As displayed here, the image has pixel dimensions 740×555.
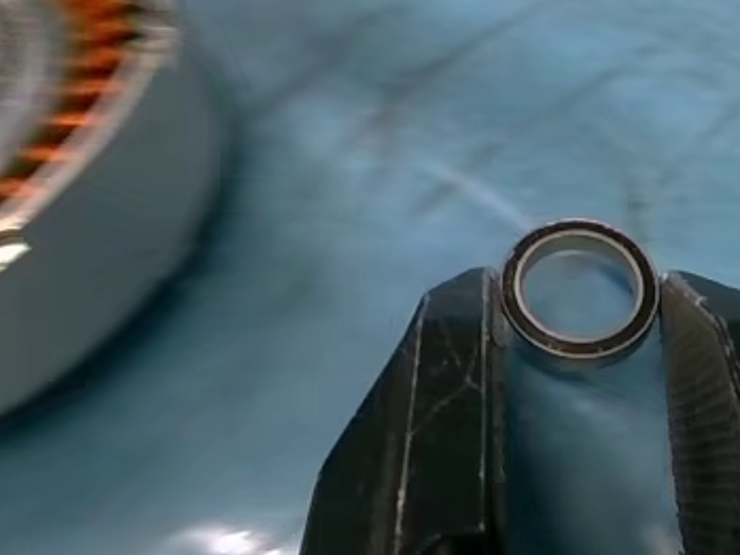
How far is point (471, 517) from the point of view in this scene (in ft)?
0.20

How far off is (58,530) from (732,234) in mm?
99

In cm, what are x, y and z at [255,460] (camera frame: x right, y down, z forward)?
(-1.4, 2.3, 11.3)

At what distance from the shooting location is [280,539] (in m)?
0.11

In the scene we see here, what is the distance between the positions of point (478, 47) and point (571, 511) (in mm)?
87

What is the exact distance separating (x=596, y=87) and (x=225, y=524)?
0.09 meters

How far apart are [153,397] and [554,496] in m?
0.06

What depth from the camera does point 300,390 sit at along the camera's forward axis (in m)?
0.12

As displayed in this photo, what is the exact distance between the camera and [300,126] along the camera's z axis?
14.7 cm

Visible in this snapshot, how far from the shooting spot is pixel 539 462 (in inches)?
4.06

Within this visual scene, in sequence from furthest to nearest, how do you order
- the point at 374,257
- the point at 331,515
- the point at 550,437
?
the point at 374,257
the point at 550,437
the point at 331,515

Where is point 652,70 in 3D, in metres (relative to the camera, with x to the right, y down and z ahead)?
(0.049, -0.036, 0.139)

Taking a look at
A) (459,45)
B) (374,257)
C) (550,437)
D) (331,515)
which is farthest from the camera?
(459,45)

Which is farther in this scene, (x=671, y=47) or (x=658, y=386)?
(x=671, y=47)

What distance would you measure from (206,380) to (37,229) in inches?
1.23

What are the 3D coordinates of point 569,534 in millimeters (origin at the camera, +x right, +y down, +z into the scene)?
(23, 30, 98)

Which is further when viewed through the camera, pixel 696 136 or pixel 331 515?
pixel 696 136

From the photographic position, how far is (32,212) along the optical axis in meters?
0.10

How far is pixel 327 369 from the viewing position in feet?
0.39

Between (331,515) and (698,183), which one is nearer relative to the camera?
(331,515)

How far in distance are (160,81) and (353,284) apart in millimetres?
39

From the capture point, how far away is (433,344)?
0.08m

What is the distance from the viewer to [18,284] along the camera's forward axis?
10.4 cm
